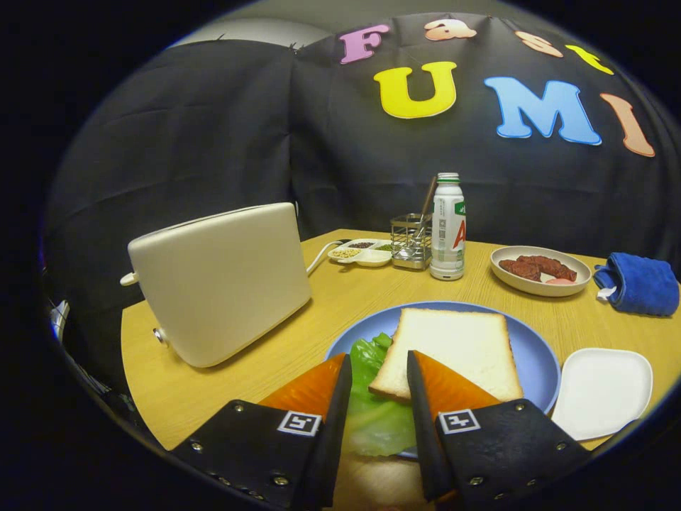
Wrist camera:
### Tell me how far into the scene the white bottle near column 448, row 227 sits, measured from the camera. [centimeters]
~33.3 cm

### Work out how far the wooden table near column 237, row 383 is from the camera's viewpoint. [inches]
~7.4 in

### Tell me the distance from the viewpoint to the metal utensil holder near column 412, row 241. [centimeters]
~43.5 cm

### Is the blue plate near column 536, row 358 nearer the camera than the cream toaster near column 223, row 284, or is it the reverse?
the blue plate

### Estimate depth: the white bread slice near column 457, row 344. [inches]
~5.8 in

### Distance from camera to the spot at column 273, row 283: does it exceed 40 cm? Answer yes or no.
no

